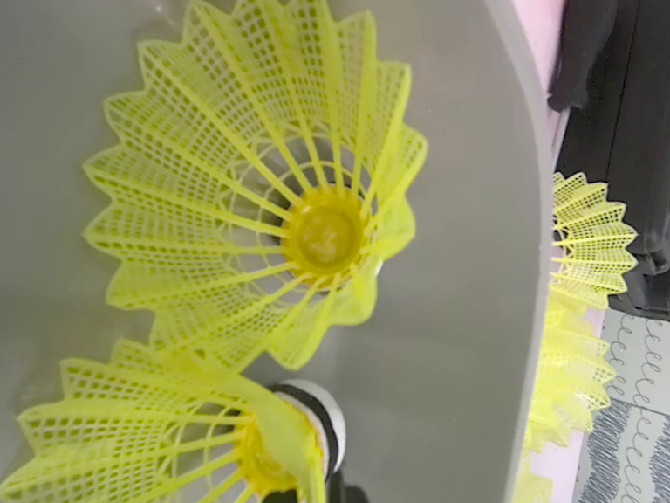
Say the depth of pixel 71,93. Tell me briefly.

10.0 cm or so.

Say the depth of pixel 8,99. Tell me briefly.

9.2 cm or so.

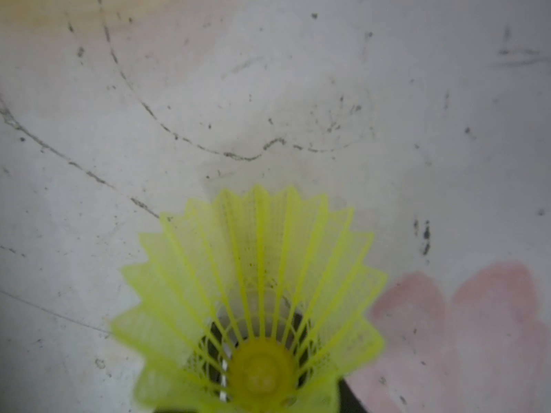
Say the depth of the loose shuttlecock at 258,286. Tell me briefly.

9.5 cm or so.

Say the depth of pixel 8,223. Tell me briefly.

8.6 cm or so.

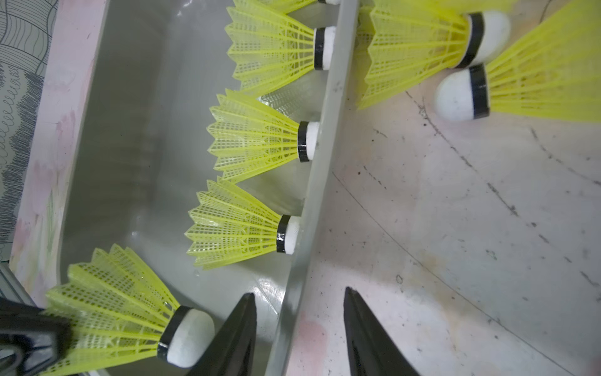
Say the depth of the box at 324,146. Tell me briefly.

9.8 cm or so.

Say the depth of pixel 301,57. Tell me briefly.

14.8 cm or so.

